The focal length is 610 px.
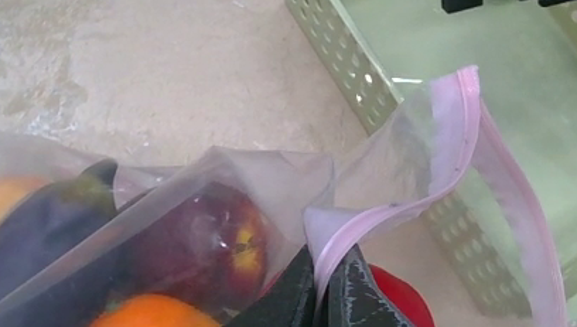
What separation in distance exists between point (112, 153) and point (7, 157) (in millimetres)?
58

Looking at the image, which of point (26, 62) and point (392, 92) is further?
point (26, 62)

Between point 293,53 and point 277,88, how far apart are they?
1.20 inches

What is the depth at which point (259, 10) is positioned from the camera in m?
0.44

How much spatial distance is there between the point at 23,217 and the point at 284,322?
0.19m

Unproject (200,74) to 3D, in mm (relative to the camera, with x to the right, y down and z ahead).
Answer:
(-58, -60, 416)

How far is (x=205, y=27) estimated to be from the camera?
1.408ft

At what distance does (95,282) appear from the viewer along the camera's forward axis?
0.814 ft

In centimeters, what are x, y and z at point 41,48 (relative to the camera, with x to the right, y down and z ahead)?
(-15.7, -7.4, 41.1)

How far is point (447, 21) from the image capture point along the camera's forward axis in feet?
1.48

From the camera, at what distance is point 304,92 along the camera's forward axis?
42.0 centimetres

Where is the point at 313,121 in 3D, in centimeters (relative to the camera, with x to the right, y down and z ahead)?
(1.8, -2.9, 41.3)

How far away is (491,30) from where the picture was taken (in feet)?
1.49

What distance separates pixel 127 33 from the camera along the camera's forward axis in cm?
42.1

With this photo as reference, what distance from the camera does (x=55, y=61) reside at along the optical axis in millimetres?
409

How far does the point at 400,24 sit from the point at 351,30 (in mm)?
106

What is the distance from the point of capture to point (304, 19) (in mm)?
421

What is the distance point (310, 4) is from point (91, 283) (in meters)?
0.23

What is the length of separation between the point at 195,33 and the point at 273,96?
7.0 centimetres
